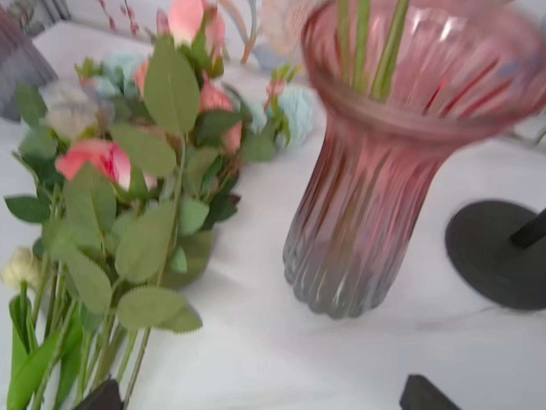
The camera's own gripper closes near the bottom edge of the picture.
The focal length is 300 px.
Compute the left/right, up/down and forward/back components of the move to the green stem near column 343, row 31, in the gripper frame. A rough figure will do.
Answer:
right 4 centimetres, up 10 centimetres and forward 10 centimetres
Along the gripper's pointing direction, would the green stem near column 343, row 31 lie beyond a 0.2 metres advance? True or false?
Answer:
false
